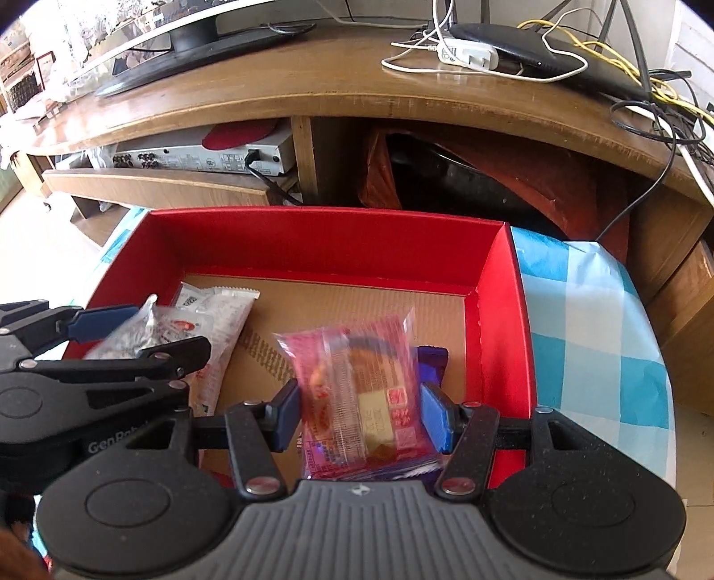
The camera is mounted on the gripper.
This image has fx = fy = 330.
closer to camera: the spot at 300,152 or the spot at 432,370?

spot at 432,370

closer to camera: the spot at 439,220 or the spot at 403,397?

spot at 403,397

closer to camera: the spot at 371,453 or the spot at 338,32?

spot at 371,453

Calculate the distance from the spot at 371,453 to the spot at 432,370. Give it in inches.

3.5

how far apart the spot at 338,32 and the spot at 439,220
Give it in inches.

16.6

